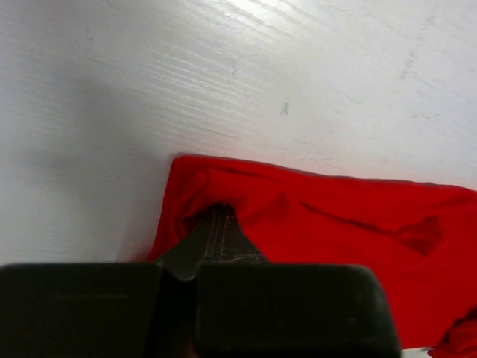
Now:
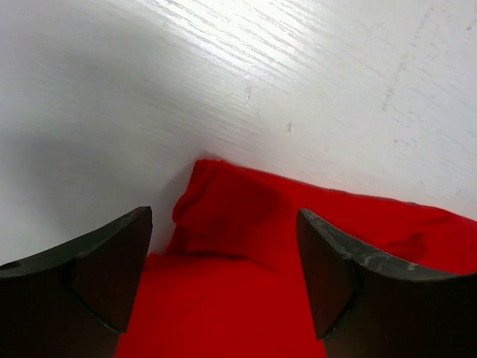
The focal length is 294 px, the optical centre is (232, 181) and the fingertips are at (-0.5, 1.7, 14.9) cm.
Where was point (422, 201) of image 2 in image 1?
[441, 181]
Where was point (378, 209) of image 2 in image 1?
[389, 193]
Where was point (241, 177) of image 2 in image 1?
[228, 171]
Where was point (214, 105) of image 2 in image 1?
[190, 87]
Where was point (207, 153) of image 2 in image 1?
[185, 145]
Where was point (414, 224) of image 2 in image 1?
[429, 206]
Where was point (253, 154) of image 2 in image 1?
[240, 142]
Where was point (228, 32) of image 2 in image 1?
out of view
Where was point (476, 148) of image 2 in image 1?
out of view
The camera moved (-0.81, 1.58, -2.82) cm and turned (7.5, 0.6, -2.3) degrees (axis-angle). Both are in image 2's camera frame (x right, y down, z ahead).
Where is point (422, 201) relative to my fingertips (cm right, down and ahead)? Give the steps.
In image 1: (441, 181)
Lens distortion: small
With the camera's turn undone = (441, 181) rotated by (-7.5, -0.6, 2.3) degrees = (438, 228)
Shift in y = 228 − 201 = 27 px
Pixels from centre = 228 − 181 = 47 px
Depth = (focal length × move down − pixels from centre × move ahead) ÷ shift = (294 × 1.58 − 47 × (-2.82)) ÷ 27 = (464.52 − (-132.54)) ÷ 27 = 597.06 ÷ 27 = 22.1 cm
Right of the camera ≈ 14.5 cm
Down from the camera ≈ 1.5 cm
Offset = (right, down, depth) − fingertips = (14.5, 1.5, 22.1) − (-0.5, 1.7, 14.9) = (15.0, -0.2, 7.2) cm
Would closing now pinch that exact spot? no
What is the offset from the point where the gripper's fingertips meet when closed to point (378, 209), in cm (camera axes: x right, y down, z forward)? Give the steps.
In image 1: (389, 193)
Lens distortion: small
With the camera's turn undone = (389, 193) rotated by (-7.5, -0.6, 2.3) degrees = (386, 238)
Shift in y = 238 − 209 = 29 px
Pixels from centre = 238 − 181 = 57 px
Depth = (focal length × move down − pixels from centre × move ahead) ÷ shift = (294 × 1.58 − 57 × (-2.82)) ÷ 29 = (464.52 − (-160.74)) ÷ 29 = 625.26 ÷ 29 = 21.6 cm
Right of the camera = (x − centre x) × depth ÷ focal length = (378 − 232) × 21.6 ÷ 294 = 10.7 cm
Down from the camera = (y − centre y) × depth ÷ focal length = (209 − 181) × 21.6 ÷ 294 = 2.1 cm
Offset = (right, down, depth) − fingertips = (10.7, 2.1, 21.6) − (-0.5, 1.7, 14.9) = (11.2, 0.4, 6.7) cm
Would closing now pinch that exact spot? no
